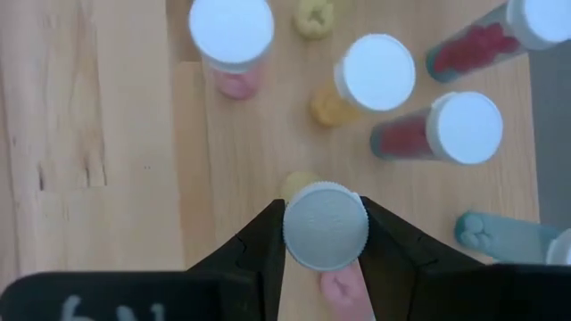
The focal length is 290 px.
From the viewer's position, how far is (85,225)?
0.594 feet

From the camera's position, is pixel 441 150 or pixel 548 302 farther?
pixel 441 150

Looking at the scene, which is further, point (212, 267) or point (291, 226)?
point (291, 226)

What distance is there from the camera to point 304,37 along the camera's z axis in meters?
0.155

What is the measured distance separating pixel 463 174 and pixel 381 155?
0.055 metres

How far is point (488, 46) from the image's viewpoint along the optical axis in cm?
12.7

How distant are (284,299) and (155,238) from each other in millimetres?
94

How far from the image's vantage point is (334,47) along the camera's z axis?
0.159 meters

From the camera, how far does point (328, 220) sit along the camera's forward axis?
8.6 cm

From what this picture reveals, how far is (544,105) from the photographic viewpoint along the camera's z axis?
21.0cm

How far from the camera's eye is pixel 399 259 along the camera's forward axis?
6.9cm

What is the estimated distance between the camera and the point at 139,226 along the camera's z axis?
7.33 inches

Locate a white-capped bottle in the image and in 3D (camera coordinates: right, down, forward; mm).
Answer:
(325, 226), at (11, 19, 86)

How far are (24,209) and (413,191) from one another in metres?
0.235

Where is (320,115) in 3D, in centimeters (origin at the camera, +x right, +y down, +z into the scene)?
(1.6, -2.5, 15.1)

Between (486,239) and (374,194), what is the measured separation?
0.062m

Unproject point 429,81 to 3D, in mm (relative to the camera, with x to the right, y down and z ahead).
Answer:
(81, -47, 167)
